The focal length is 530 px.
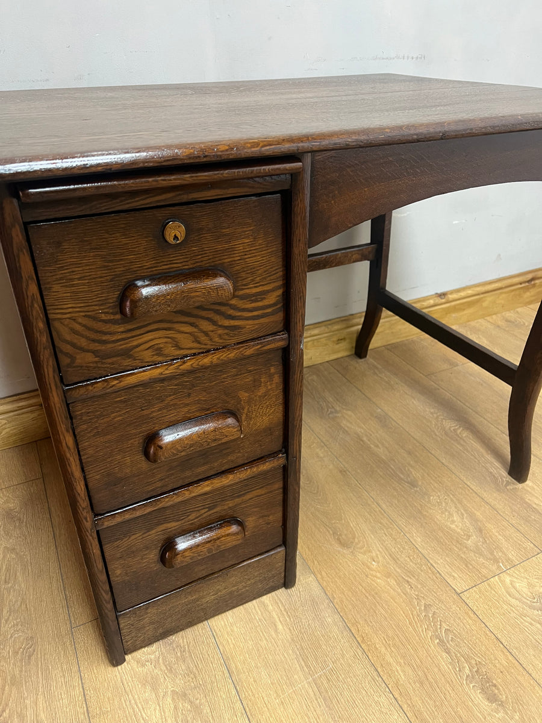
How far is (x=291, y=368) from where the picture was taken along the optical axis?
709 mm

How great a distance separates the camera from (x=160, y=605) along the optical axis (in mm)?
811

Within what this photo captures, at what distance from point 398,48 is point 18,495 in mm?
1319

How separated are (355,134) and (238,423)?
0.38 metres

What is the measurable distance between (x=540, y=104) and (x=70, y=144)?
0.64 metres

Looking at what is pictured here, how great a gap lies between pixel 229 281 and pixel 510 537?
2.59ft

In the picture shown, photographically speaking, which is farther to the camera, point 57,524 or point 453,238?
point 453,238

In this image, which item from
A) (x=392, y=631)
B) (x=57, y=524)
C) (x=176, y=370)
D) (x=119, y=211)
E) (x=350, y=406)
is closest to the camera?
(x=119, y=211)

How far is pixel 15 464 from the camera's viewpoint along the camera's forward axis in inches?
47.4

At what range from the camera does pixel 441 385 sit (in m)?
1.45

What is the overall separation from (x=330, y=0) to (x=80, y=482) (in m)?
1.09

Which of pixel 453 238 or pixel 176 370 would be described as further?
pixel 453 238

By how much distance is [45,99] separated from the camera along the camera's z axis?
2.69 feet

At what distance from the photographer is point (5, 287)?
1.10 m

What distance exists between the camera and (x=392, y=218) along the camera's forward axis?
1426 millimetres

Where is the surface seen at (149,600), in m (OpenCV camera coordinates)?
(-0.18, 0.36, 0.80)

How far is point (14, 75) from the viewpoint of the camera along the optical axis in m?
0.94

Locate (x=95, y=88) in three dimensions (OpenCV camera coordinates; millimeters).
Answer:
(-311, -484, 939)

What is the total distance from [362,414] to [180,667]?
73 cm

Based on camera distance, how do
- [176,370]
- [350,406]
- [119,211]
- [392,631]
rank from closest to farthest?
[119,211] < [176,370] < [392,631] < [350,406]

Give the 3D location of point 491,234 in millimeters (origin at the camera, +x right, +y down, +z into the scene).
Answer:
(693, -401, 1668)

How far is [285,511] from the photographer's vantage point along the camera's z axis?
2.78ft
